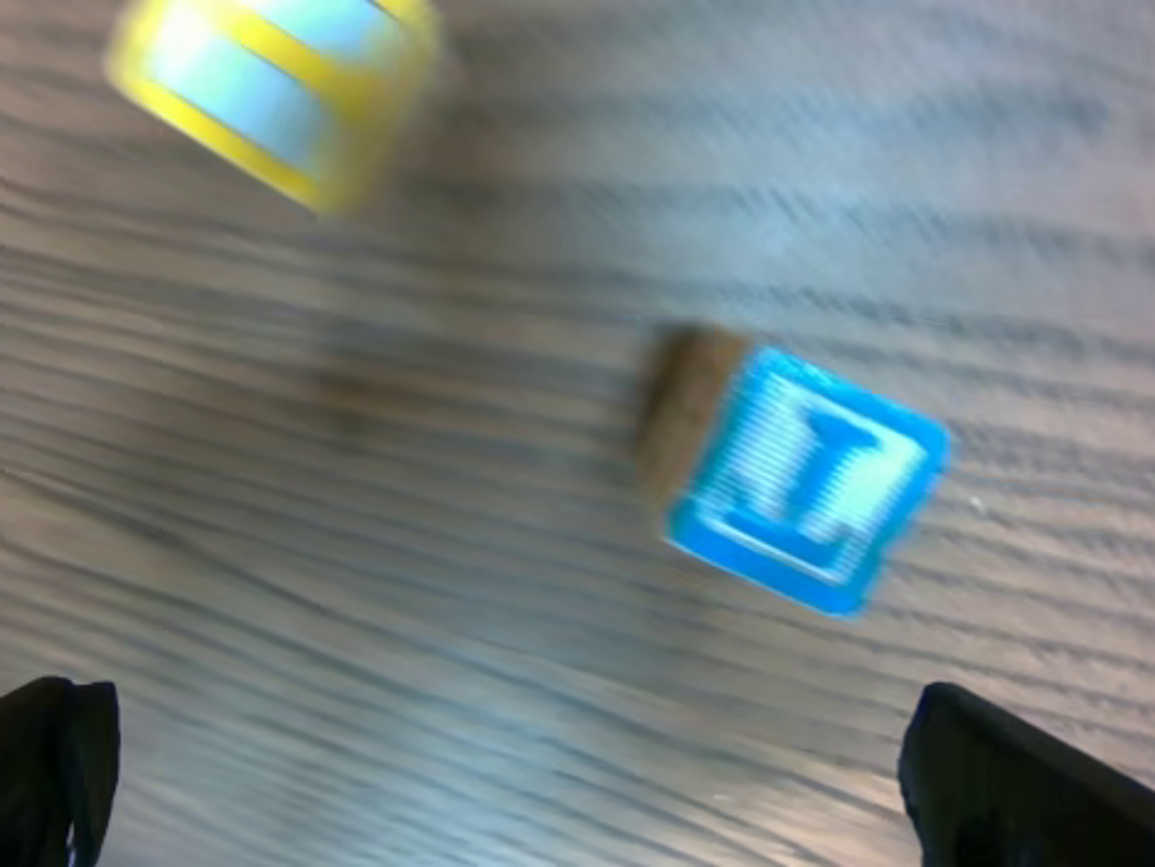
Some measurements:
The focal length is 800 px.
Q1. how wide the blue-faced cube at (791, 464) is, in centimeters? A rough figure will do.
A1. Around 3 centimeters, I'd say.

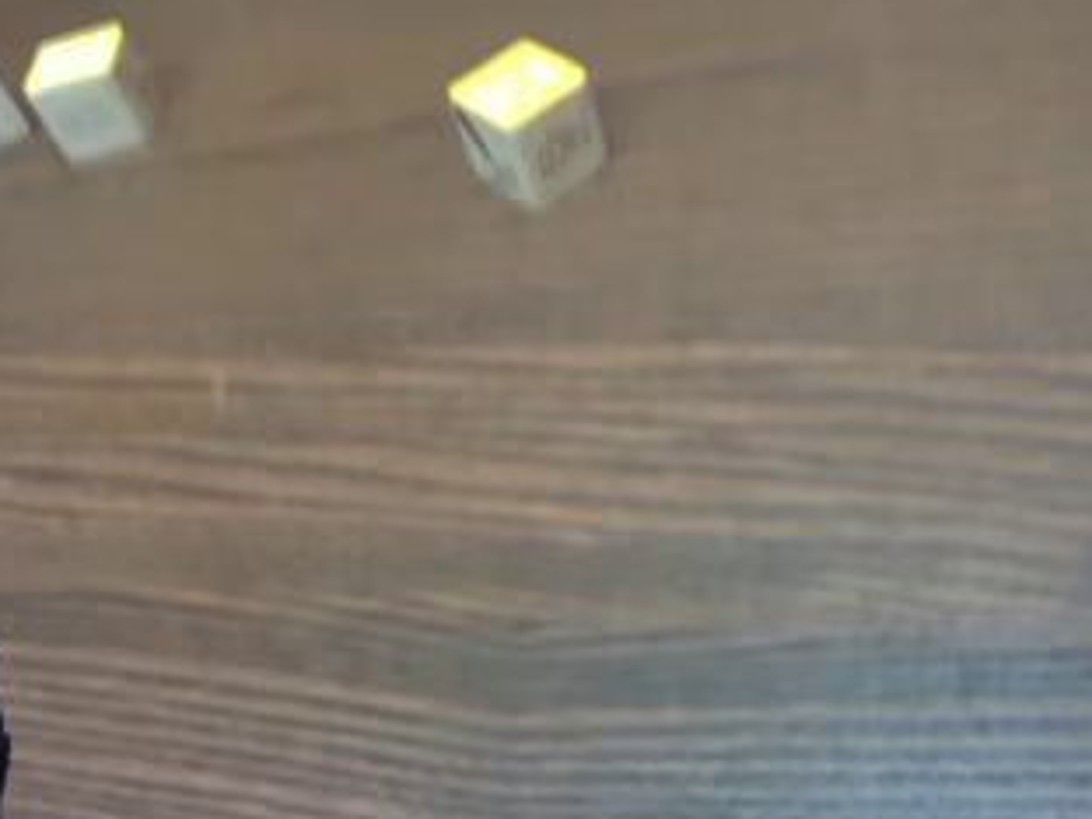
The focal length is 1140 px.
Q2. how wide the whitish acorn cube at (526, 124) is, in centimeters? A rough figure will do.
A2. Around 4 centimeters, I'd say.

